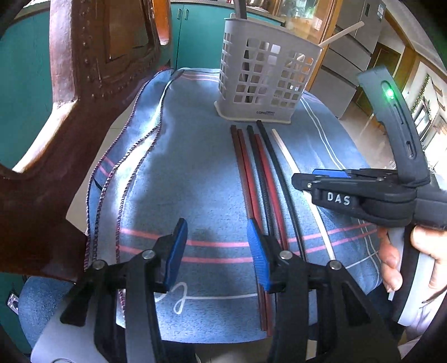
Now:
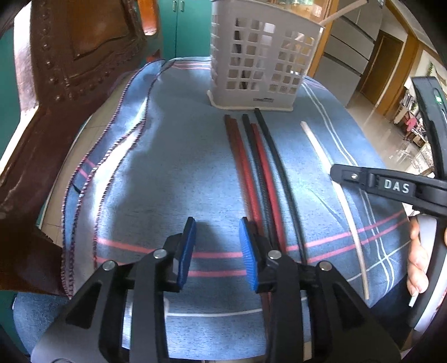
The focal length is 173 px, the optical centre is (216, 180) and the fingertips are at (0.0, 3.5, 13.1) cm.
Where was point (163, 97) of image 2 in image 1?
[175, 106]
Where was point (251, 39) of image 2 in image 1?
[258, 58]
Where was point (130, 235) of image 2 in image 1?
[153, 225]
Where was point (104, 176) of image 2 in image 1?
[125, 173]
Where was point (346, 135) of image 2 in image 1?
[338, 146]
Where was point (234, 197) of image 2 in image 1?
[242, 197]
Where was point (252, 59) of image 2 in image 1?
[258, 76]
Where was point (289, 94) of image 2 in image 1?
[288, 108]
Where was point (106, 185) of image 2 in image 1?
[128, 182]
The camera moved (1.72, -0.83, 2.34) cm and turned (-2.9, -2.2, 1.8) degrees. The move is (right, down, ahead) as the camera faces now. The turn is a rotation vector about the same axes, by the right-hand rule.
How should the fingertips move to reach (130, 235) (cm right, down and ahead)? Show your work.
Same point in image 1: (153, 225)
Lens distortion: too large to triangulate
Depth by eye ≈ 11.1 cm
Right of the camera ≈ -6.3 cm
Down from the camera ≈ 4.0 cm
From the fingertips = (right, down, depth) − fingertips = (-6.3, 4.0, 11.1) − (0.0, 3.5, 13.1) = (-6.3, 0.5, -2.0) cm
If I closed now, would that point be between the fingertips? no
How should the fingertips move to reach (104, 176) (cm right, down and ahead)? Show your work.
Same point in image 1: (125, 173)
Lens distortion: too large to triangulate
Depth by eye ≈ 13.0 cm
Right of the camera ≈ -9.9 cm
Down from the camera ≈ -0.4 cm
From the fingertips = (right, down, depth) − fingertips = (-9.9, -0.4, 13.0) − (0.0, 3.5, 13.1) = (-9.9, -3.9, -0.1) cm
If I closed now, would that point be between the fingertips? no
